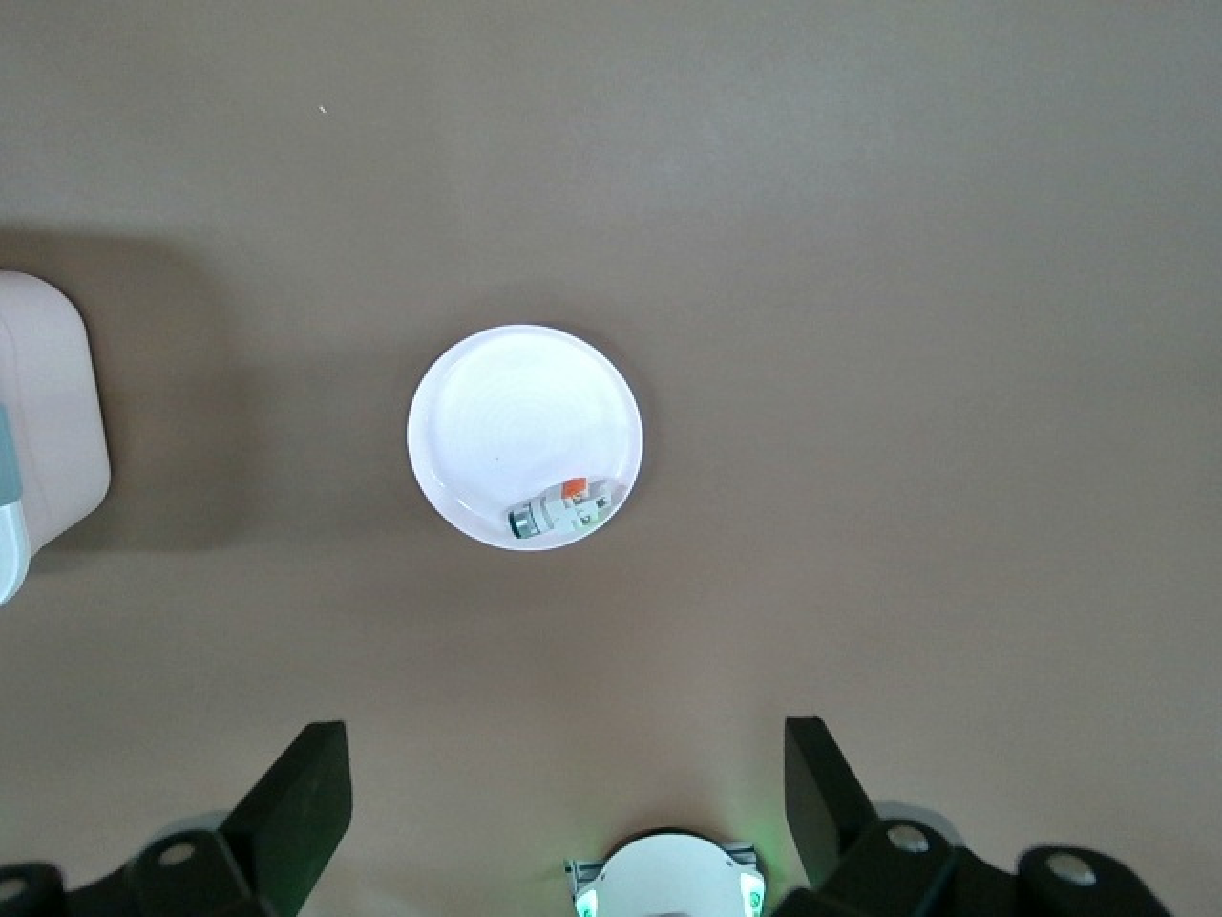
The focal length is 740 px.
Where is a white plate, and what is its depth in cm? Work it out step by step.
Pixel: (520, 411)
Opposite edges: (444, 517), (604, 358)
Size in pixels = √((604 − 444)² + (517 − 358)²) = 226 px
Real size ≈ 18.2 cm
Depth = focal length × real size / size in pixels = 740 × 18.2 / 226 = 59.6 cm
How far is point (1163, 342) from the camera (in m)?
0.579
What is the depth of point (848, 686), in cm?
66.8
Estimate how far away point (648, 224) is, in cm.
55.0
